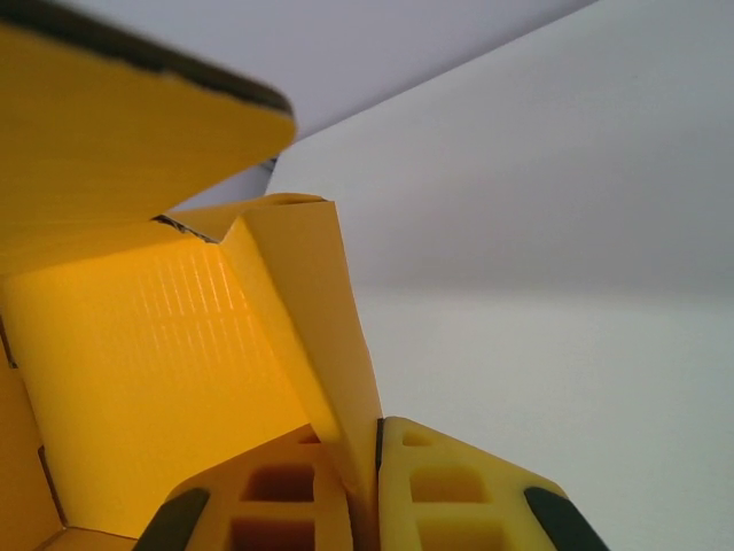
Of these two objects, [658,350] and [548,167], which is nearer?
[658,350]

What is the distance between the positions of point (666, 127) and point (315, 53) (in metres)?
0.414

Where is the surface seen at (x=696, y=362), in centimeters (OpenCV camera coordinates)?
(18.2, 4.8, 24.6)

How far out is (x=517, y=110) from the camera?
427 mm

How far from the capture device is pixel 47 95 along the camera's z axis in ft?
0.116

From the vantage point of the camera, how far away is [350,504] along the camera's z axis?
0.062 metres

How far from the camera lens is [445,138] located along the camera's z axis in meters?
0.487

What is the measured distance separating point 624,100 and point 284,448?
1.256ft

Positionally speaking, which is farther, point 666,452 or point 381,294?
point 381,294

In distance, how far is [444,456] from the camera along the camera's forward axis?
74 millimetres

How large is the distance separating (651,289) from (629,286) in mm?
14

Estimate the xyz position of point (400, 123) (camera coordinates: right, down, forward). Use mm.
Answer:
(40, -191, 566)

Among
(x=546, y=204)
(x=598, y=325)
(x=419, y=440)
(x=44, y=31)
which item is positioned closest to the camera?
(x=44, y=31)

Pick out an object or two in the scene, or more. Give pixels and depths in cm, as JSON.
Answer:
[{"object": "lid", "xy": [115, 114], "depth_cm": 4.0}]

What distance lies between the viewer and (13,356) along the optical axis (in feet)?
0.490

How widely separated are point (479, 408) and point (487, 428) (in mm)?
16

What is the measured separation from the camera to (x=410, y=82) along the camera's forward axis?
0.576 m

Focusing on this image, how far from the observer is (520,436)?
29.9cm
